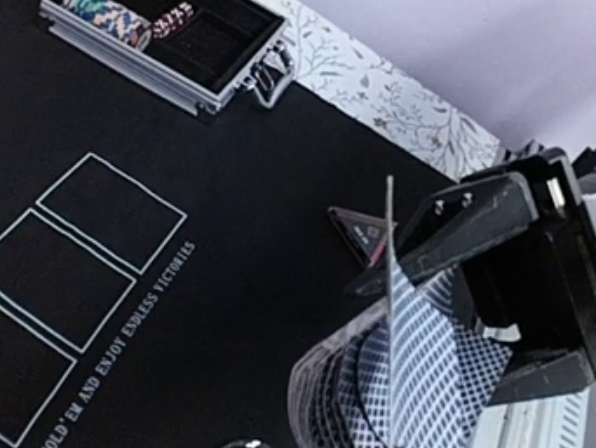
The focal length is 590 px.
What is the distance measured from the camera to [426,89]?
0.762m

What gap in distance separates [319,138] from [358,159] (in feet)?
0.146

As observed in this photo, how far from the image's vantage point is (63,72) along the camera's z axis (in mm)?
502

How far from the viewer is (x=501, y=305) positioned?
0.263 meters

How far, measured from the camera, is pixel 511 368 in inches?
8.65

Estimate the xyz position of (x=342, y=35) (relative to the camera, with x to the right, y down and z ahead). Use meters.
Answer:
(0.056, -0.250, 0.761)

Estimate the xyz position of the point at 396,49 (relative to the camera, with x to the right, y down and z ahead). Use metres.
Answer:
(0.139, -0.251, 0.823)

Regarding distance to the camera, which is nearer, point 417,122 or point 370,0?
point 417,122

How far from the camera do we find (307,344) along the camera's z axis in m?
0.432

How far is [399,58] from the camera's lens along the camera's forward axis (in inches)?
32.52

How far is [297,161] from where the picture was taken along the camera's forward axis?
560 mm

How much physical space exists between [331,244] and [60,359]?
0.249 meters

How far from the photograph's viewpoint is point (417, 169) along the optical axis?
630 millimetres

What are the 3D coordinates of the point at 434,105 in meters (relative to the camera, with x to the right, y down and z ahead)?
(0.176, -0.153, 0.743)

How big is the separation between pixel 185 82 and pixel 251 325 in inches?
8.96

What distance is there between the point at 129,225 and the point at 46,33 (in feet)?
0.762

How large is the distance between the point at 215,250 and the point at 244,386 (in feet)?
0.365

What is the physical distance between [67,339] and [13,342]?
35mm

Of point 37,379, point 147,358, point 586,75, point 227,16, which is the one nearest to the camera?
point 37,379

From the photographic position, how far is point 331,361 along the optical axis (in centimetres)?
17.4

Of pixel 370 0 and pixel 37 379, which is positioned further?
pixel 370 0

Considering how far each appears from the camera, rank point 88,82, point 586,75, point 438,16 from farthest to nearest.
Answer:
point 438,16, point 586,75, point 88,82

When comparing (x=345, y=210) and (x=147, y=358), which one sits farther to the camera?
(x=345, y=210)
